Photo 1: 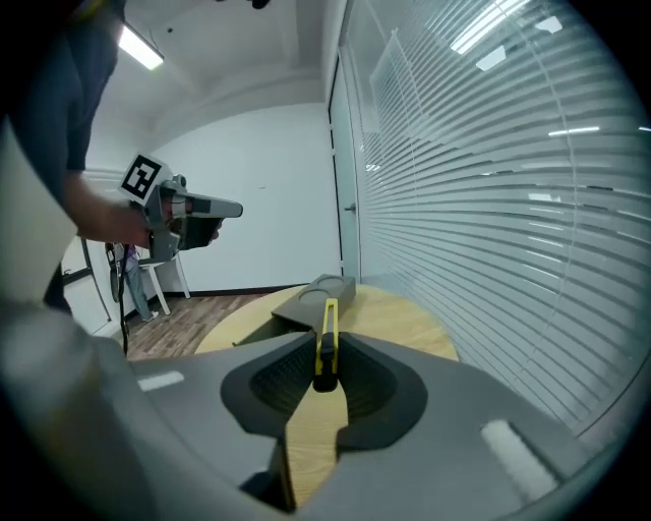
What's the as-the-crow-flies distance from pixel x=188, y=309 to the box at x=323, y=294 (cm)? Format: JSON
{"estimate_cm": 223.9}

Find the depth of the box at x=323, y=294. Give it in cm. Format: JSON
{"estimate_cm": 38.5}

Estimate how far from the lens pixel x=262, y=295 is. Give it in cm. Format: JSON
{"estimate_cm": 193.7}

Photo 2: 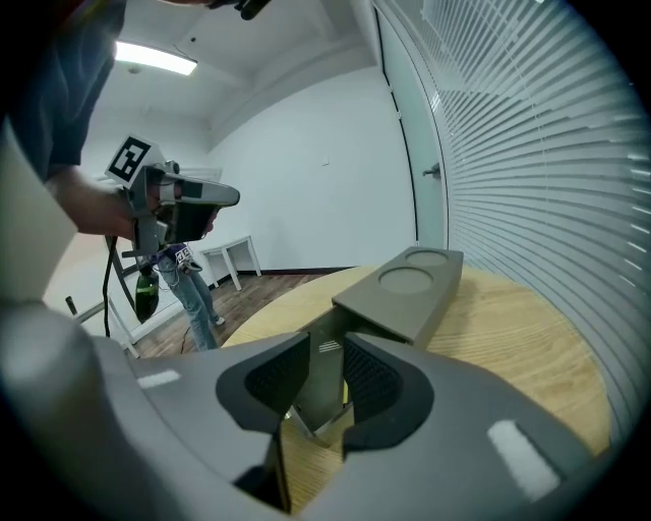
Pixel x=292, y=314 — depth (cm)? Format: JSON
{"estimate_cm": 29.6}

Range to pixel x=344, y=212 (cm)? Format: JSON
{"estimate_cm": 171.5}

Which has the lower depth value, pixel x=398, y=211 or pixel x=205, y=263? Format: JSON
{"estimate": "pixel x=398, y=211"}

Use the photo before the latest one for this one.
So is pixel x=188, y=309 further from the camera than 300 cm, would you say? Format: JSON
{"estimate": false}

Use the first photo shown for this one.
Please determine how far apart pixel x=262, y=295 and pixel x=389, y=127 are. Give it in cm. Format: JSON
{"estimate_cm": 209.3}

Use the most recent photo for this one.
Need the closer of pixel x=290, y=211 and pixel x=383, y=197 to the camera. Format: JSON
{"estimate": "pixel x=383, y=197"}

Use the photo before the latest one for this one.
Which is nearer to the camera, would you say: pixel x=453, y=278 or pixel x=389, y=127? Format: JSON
{"estimate": "pixel x=453, y=278"}

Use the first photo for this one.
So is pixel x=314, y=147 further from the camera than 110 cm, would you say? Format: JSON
{"estimate": true}

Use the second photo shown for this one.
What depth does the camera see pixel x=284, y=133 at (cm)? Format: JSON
{"estimate_cm": 157.2}

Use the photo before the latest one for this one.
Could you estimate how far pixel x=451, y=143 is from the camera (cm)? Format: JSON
{"estimate_cm": 24.1}

